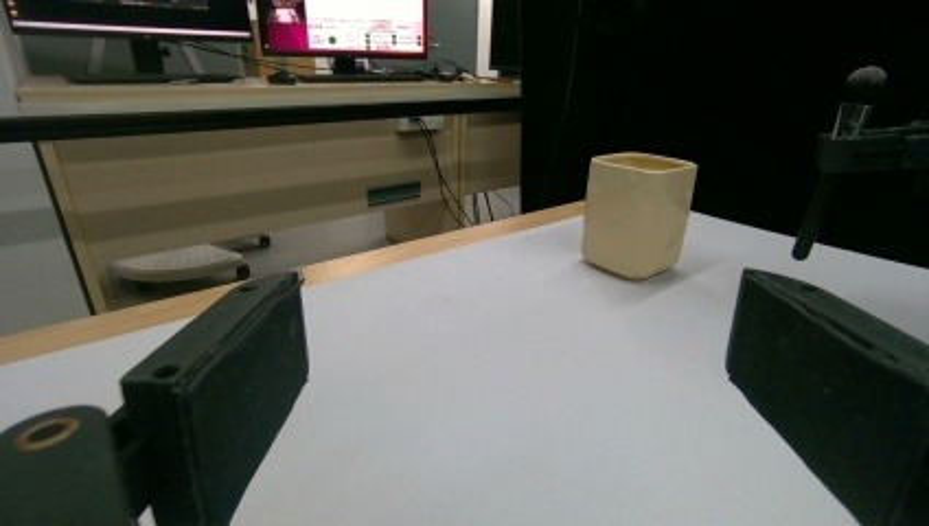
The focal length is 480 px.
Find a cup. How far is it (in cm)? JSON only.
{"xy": [638, 213], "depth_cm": 43.4}
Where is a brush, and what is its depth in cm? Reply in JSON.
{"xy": [853, 119], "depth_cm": 33.1}
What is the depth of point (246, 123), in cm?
102.3
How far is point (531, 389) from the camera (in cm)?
31.2
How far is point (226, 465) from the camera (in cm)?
6.8
